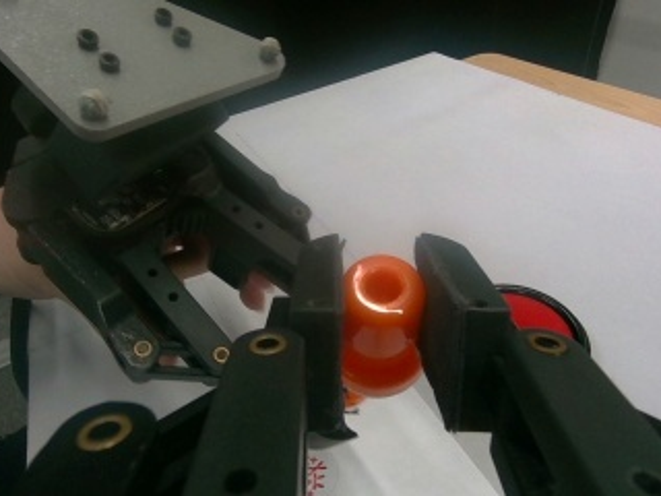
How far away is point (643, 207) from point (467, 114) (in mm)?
189

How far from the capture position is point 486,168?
360 mm

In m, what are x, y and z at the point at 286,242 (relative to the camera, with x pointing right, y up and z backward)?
(-0.016, 0.002, -0.162)

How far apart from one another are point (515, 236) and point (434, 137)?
152mm

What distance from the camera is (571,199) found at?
12.42 inches

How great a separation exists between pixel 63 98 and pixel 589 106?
46.2 centimetres

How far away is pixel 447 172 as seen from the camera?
0.362 metres

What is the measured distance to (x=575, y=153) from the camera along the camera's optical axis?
36.1 centimetres

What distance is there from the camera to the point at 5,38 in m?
0.091

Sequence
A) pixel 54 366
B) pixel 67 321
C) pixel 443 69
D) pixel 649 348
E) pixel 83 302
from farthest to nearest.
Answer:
pixel 443 69 > pixel 67 321 > pixel 54 366 > pixel 649 348 > pixel 83 302

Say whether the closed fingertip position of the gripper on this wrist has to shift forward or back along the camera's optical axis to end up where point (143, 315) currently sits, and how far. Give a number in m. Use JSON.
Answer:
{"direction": "forward", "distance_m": 0.025}

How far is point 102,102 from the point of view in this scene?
0.092 meters

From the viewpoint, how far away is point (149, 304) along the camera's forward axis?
138 millimetres

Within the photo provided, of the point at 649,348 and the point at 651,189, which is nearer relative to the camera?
the point at 649,348

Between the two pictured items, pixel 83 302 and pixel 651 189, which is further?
pixel 651 189

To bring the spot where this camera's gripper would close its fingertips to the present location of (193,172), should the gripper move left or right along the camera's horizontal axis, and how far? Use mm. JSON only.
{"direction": "left", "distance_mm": 57}

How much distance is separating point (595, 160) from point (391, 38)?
1.363 feet

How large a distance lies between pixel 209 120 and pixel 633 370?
0.216m

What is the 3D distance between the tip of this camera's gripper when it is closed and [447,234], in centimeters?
20.3

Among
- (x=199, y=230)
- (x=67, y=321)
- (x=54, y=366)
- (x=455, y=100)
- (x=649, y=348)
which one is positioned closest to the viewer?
(x=199, y=230)

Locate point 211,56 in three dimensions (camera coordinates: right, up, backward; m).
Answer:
(-0.030, 0.049, -0.114)

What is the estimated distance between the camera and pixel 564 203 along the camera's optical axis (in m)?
0.312

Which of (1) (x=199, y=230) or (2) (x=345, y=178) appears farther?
(2) (x=345, y=178)

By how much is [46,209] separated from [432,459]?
172mm

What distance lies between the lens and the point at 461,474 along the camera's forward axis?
0.183 m

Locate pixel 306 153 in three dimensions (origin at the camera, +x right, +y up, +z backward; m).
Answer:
(-0.021, 0.086, -0.414)

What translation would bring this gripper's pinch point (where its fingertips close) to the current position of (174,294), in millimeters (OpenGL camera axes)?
(-59, -8, -26)
